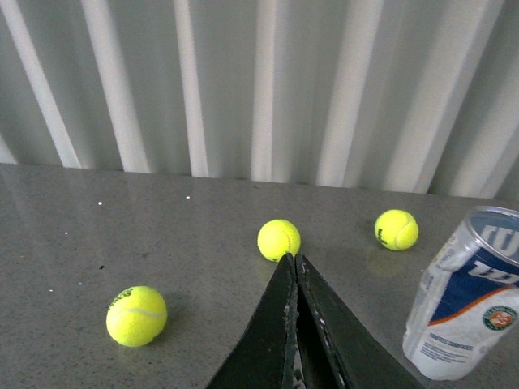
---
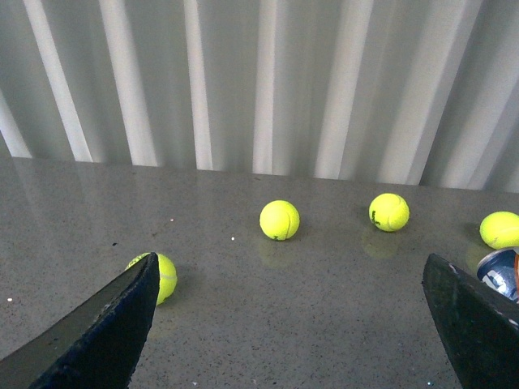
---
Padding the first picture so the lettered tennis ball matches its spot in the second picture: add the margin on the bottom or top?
bottom

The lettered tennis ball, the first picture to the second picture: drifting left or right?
right

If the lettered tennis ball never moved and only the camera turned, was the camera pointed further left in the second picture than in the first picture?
yes

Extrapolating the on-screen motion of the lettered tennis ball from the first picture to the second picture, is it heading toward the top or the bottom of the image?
the top

